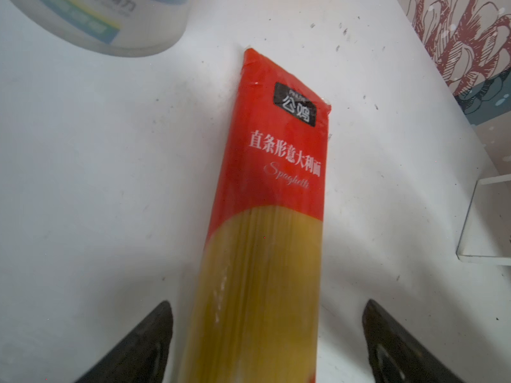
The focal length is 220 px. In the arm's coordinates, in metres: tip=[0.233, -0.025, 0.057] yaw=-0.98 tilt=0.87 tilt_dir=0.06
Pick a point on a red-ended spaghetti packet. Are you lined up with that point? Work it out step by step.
Red-ended spaghetti packet: pixel (270, 185)
Going straight down, the gripper lands at: (241, 300)
Error right in the image ≈ 0.018 m
Error up in the image ≈ 0.060 m
Image right, in the arm's axes = (cos(yaw), sin(yaw)) = (cos(-0.98), sin(-0.98)) = (0.557, -0.830)
Image up, in the arm's axes = (-sin(yaw), cos(yaw)) = (0.830, 0.557)
Move = error right · image right + error up · image up = 0.018 · (0.557, -0.830) + 0.060 · (0.830, 0.557) = (0.060, 0.018) m
Goal = tip + move = (0.233, -0.025) + (0.060, 0.018) = (0.293, -0.007) m
Length of the move = √(0.060² + 0.018²) = 0.063 m
Lined up (within 0.02 m)? 0.063 ≥ 0.02, so no
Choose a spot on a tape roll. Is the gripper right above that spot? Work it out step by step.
Tape roll: pixel (101, 26)
Going straight down, the gripper lands at: (241, 300)
Error right in the image ≈ -0.081 m
Error up in the image ≈ 0.134 m
Image right, in the arm's axes = (cos(yaw), sin(yaw)) = (cos(-0.98), sin(-0.98)) = (0.557, -0.830)
Image up, in the arm's axes = (-sin(yaw), cos(yaw)) = (0.830, 0.557)
Move = error right · image right + error up · image up = -0.081 · (0.557, -0.830) + 0.134 · (0.830, 0.557) = (0.066, 0.142) m
Goal = tip + move = (0.233, -0.025) + (0.066, 0.142) = (0.299, 0.117) m
Length of the move = √(0.066² + 0.142²) = 0.157 m
Lined up (within 0.02 m)? 0.157 ≥ 0.02, so no
